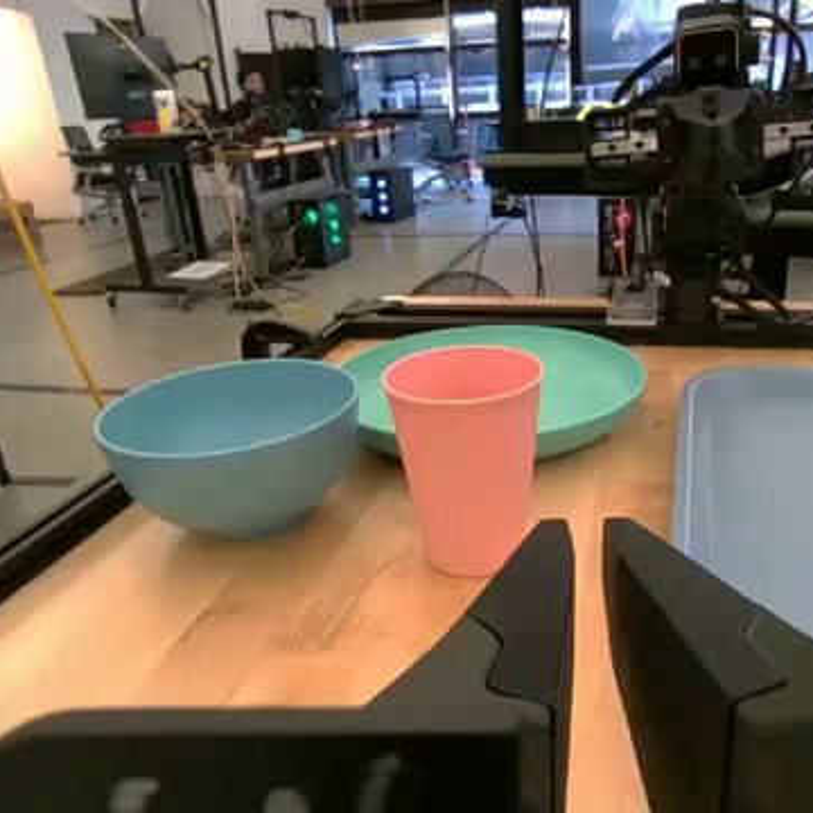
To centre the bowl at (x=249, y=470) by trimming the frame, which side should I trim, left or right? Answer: right
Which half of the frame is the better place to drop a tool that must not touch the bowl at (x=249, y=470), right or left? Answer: right
